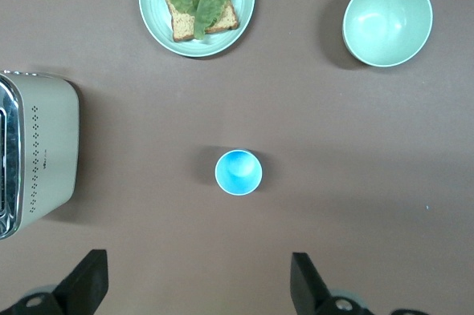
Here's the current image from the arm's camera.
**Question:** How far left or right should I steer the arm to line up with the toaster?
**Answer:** 26.9 cm left.

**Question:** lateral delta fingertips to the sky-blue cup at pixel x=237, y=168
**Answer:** 4.4 cm right.

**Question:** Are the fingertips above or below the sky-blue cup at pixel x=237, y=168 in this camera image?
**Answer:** Below.

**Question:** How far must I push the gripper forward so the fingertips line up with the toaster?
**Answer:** ~27.5 cm.

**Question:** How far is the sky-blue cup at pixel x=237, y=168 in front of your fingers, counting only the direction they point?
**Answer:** ~43.0 cm.

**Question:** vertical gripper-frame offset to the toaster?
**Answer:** 8.8 cm up.

